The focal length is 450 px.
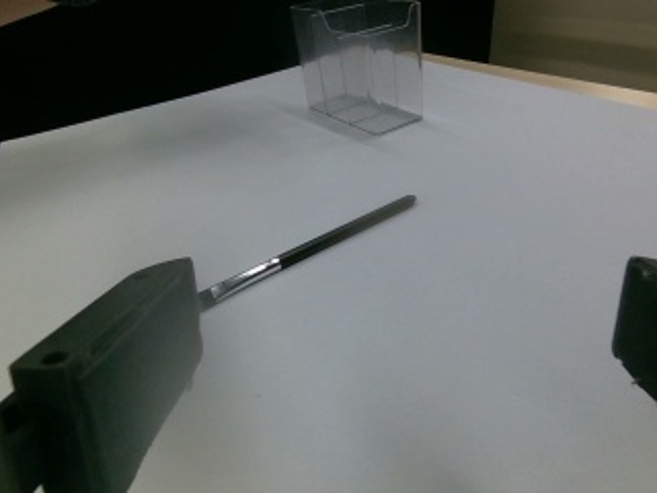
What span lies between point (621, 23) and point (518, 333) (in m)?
1.49

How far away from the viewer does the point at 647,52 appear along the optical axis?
122.0 cm

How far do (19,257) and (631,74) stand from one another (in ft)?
5.18

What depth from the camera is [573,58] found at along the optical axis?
4.575 feet

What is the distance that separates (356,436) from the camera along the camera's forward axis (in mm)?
166

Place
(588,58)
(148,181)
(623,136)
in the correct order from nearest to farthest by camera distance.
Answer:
(623,136) < (148,181) < (588,58)

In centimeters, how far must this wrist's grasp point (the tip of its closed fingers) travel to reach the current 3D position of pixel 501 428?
8.7

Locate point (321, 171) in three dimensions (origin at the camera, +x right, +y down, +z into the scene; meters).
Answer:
(-0.005, -0.059, 0.356)

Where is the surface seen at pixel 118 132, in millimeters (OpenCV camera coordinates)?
(-232, -127, 515)

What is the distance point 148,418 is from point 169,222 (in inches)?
10.53

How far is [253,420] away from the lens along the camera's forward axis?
0.591ft

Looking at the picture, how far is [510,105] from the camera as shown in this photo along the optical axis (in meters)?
0.41

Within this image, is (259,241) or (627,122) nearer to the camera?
(259,241)

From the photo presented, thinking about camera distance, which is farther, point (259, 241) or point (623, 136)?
point (623, 136)

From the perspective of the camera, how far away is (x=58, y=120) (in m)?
0.93

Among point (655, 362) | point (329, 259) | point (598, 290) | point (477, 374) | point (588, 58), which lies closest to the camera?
point (655, 362)

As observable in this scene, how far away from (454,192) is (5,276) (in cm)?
29.8

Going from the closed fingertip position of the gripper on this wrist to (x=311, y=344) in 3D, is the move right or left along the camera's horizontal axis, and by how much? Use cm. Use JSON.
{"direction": "left", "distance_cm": 2.6}

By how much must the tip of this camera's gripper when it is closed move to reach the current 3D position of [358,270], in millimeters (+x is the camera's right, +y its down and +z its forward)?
(-2, 7, 136)

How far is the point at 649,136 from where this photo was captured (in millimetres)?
320

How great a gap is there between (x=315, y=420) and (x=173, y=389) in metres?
0.10

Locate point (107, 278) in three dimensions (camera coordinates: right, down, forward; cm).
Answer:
(-13.2, 1.9, 28.0)

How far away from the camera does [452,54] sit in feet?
4.20

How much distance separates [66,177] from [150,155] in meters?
0.07

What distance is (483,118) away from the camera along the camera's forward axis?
39.4 cm

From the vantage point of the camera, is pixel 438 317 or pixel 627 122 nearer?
pixel 438 317

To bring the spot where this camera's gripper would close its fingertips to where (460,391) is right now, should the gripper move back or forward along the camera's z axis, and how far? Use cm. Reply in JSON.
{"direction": "forward", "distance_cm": 6.1}
